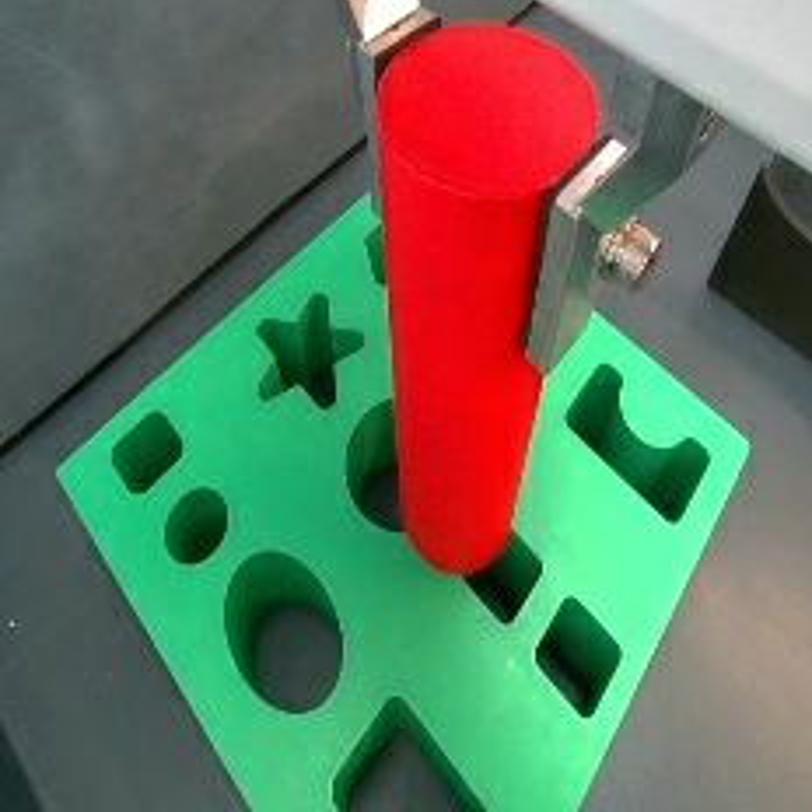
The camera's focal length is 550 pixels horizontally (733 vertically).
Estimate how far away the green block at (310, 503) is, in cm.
23.3
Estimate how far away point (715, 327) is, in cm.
35.9
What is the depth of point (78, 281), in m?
0.319
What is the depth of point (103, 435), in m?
0.253
